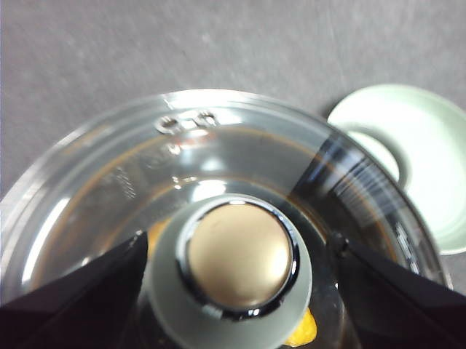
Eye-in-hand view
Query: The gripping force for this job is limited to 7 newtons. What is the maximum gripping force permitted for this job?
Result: The maximum permitted gripping force is 7 newtons.
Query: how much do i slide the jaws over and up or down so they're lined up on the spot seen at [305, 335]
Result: 1.7 inches right and 4.1 inches down
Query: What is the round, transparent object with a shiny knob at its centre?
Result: It is a pot lid made of glass.
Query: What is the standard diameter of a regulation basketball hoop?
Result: 18 inches (about 46 centimetres).
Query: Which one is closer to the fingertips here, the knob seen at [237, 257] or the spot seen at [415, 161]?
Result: The knob
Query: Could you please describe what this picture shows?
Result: The picture shows a gripper positioned around the shiny knob of a glass lid, with yellow-orange items visible beneath the glass and a pale green dish nearby on a dark grey surface.
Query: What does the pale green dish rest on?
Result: The dark grey surface.
